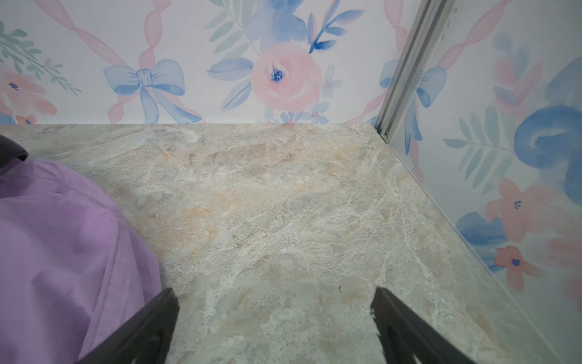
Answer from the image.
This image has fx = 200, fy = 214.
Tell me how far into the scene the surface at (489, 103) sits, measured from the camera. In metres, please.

Roughly 0.276 metres from the viewpoint.

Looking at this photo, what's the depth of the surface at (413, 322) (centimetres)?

It's about 7.6 centimetres away.

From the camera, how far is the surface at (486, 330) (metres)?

I'd estimate 0.189 metres.

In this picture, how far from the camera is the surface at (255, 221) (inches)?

10.4 inches, roughly.

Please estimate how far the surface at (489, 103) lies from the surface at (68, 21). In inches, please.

The distance is about 25.5 inches.

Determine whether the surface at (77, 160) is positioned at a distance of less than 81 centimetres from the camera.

Yes

